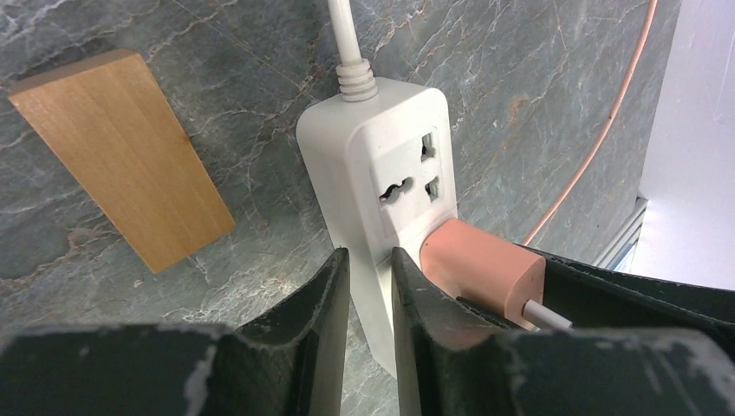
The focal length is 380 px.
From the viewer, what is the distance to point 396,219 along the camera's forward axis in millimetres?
142

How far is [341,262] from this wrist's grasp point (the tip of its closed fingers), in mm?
28

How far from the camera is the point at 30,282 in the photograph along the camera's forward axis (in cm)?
10.2

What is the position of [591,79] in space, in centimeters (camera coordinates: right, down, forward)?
(16.2, -9.6, 27.6)

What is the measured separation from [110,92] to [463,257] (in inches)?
4.74

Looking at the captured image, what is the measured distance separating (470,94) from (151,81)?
0.152 m

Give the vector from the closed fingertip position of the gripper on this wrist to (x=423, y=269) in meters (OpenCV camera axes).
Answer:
(0.023, 0.007, 0.011)

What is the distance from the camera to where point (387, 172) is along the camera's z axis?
0.427ft

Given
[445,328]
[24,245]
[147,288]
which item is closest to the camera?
[445,328]

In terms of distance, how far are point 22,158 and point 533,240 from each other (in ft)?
1.024

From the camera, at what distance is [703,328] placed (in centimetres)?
11.1

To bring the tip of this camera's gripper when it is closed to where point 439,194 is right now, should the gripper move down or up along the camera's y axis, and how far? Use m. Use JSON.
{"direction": "up", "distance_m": 0.025}

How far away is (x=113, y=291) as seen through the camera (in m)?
0.116

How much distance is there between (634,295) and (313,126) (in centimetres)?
12.2

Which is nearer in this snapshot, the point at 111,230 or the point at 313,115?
the point at 111,230

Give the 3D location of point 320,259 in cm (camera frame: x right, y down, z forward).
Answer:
(-2.4, 2.2, 16.7)

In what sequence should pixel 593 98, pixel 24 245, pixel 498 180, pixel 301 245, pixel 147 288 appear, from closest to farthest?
pixel 24 245 < pixel 147 288 < pixel 301 245 < pixel 498 180 < pixel 593 98

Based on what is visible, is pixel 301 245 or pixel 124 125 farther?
pixel 301 245

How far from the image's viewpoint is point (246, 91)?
4.76 inches

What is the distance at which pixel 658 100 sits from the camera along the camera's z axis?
16.33 inches

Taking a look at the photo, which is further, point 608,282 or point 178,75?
point 608,282

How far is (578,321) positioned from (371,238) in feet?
0.295

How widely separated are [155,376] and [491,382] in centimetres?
3.1

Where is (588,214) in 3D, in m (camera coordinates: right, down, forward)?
(0.216, 0.005, 0.374)

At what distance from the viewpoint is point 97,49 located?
94mm

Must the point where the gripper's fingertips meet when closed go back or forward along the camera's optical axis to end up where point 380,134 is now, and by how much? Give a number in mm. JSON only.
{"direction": "back", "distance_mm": 27}

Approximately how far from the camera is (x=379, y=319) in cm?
17.3
